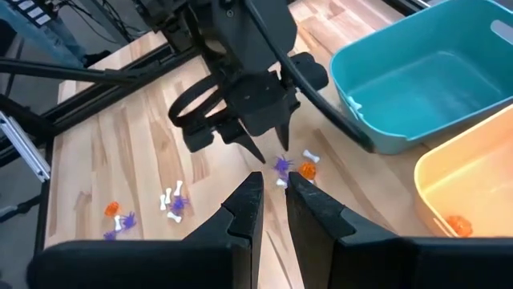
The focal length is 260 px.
Question: In standard image coordinates, is the x value of the orange bin at (x=463, y=171) less than half the image width? Return JSON.
Answer: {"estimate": "no"}

Question: Suppose the orange bin at (x=463, y=171) gets nudged to the right in the picture; would it end up more centred? Return JSON.
Answer: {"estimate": "no"}

